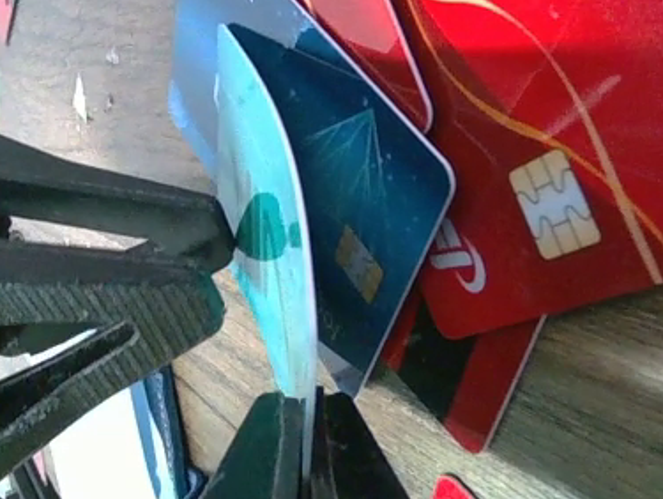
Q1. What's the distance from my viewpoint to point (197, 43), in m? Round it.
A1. Around 0.14 m.

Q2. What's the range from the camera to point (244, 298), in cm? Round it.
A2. It's 15 cm away.

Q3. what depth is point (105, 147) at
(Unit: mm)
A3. I'd say 213 mm.

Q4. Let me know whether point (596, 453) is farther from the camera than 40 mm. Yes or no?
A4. Yes.

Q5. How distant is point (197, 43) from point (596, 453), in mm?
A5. They're about 105 mm apart.

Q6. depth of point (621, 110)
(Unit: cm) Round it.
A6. Roughly 7 cm from the viewpoint.

